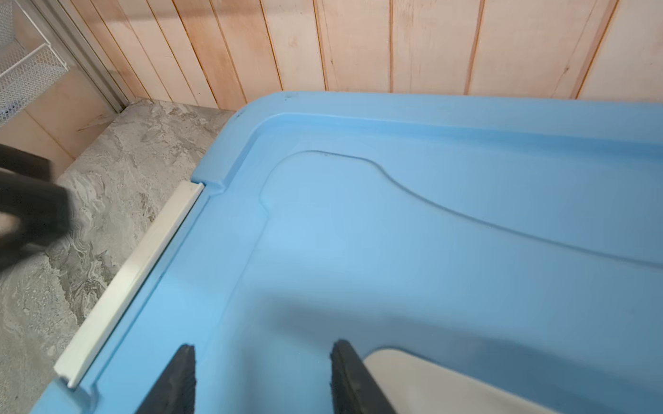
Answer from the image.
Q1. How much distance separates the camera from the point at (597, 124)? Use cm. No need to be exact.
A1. 14 centimeters

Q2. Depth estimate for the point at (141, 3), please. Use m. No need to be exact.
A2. 0.38 meters

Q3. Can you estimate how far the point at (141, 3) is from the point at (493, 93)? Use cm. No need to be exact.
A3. 45 centimeters

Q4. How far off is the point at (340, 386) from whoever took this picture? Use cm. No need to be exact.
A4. 9 centimeters

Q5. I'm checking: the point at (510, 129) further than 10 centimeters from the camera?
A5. Yes

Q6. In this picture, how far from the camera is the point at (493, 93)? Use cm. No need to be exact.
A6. 32 centimeters

